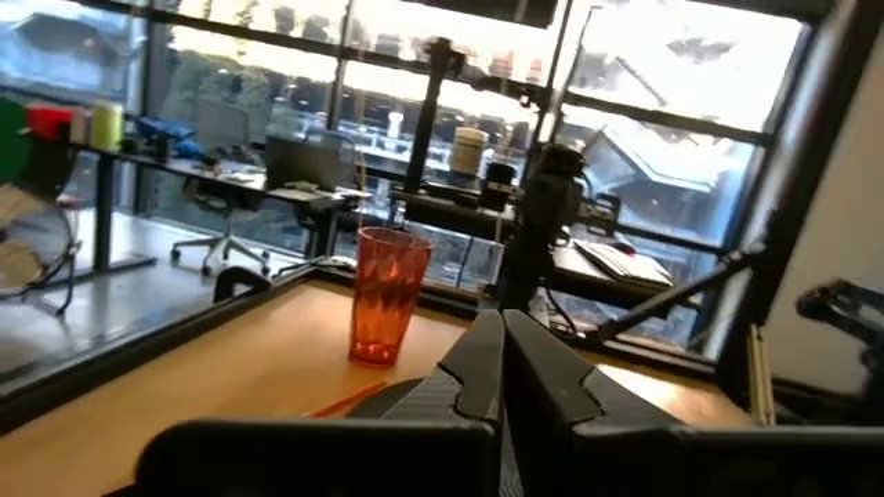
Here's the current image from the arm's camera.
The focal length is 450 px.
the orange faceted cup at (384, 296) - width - 0.075 metres
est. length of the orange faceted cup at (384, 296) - 0.173 metres
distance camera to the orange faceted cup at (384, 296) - 0.518 metres
